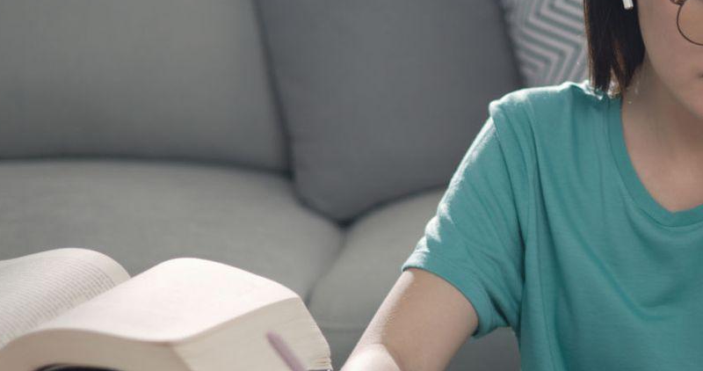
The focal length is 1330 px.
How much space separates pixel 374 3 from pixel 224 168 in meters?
0.35

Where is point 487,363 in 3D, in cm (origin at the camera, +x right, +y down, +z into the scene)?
(14, 18, 136)

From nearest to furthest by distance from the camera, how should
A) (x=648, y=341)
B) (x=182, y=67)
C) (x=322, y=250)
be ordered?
(x=648, y=341) → (x=322, y=250) → (x=182, y=67)

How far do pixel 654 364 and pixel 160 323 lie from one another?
17.6 inches

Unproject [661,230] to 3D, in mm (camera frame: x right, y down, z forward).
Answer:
(250, 37, 1053)

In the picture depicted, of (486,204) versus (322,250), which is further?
(322,250)

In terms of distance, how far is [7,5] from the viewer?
199cm

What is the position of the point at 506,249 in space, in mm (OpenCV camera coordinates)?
(126, 52, 1077)

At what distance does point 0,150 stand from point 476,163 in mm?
1086

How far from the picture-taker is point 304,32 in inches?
72.5

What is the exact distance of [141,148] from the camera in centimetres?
199

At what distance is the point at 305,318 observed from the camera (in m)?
0.83

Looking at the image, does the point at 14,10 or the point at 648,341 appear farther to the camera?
the point at 14,10

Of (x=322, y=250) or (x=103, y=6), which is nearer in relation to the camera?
(x=322, y=250)

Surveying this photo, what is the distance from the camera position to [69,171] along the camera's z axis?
1.87 metres

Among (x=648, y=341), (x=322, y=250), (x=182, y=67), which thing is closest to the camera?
(x=648, y=341)

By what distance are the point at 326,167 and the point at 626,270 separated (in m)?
0.79

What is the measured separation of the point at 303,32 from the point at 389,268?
501 millimetres

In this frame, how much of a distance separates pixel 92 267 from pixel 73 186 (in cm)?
85

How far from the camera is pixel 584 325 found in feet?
3.50

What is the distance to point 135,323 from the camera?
761 millimetres

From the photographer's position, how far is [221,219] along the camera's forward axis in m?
1.67

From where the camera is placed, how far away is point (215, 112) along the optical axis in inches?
77.4
